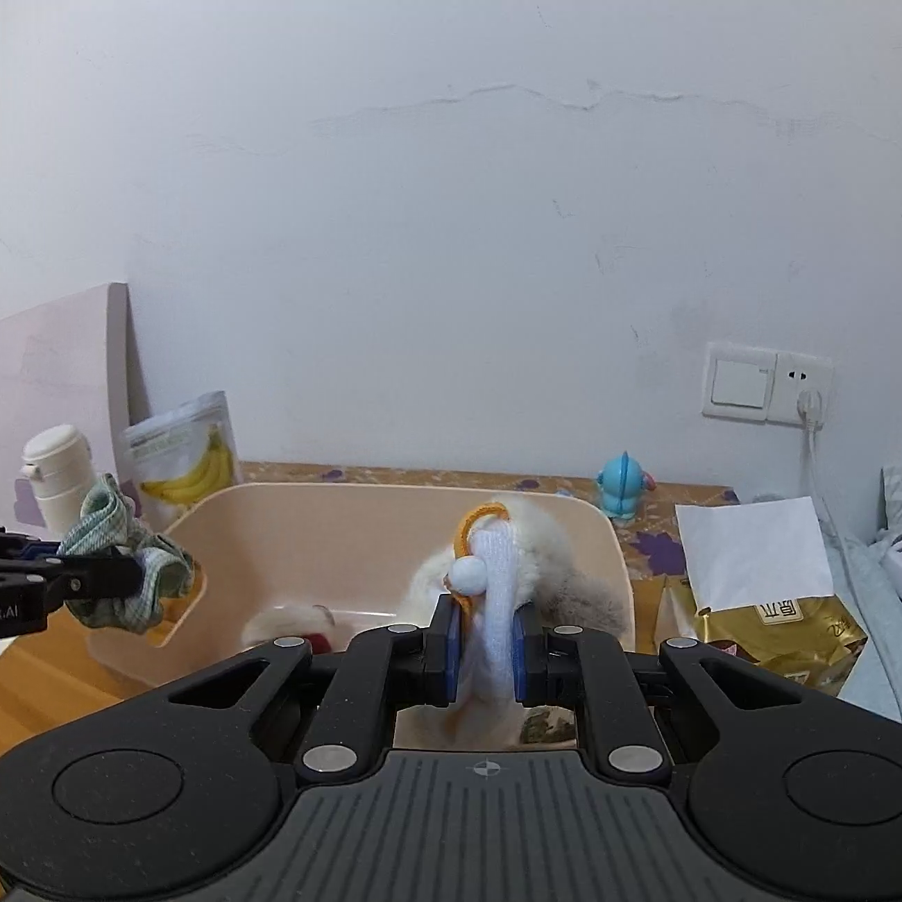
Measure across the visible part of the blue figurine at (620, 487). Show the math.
Actual span: about 5.6 cm
Edge pixels: (599, 472), (641, 503)
Span in the image = sqrt((641 - 599)^2 + (503 - 472)^2) = 52 px
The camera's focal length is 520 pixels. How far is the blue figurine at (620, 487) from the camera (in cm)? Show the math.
Depth = focal length * actual span / span in the image = 520 * 5.6 / 52 = 56.0 cm
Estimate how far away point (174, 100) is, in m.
0.447
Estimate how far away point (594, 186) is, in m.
0.475
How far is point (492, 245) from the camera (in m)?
0.520
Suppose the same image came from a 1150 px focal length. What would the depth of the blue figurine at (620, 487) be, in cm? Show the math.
Depth = focal length * actual span / span in the image = 1150 * 5.6 / 52 = 123.8 cm
